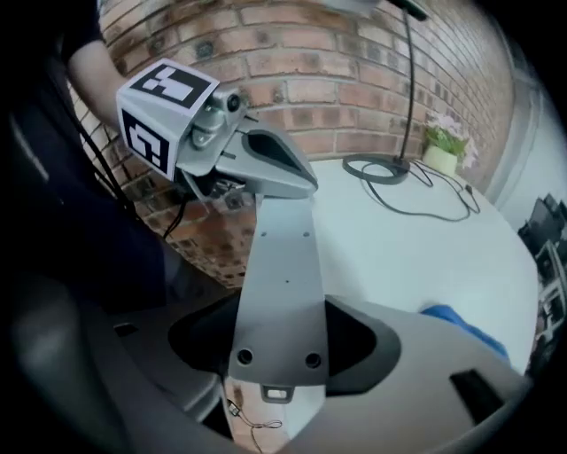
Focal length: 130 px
> how far is the spot at <273, 233> from the spot at <284, 129> in real life
Answer in meters. Leave out the unit.
0.264
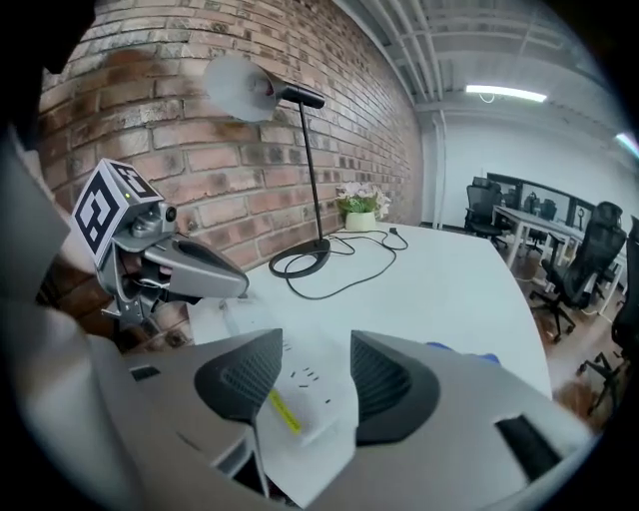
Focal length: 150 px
> how far is the spot at <359, 215> from the spot at <449, 196> in real life
Answer in meters. Leave out the unit.
3.378
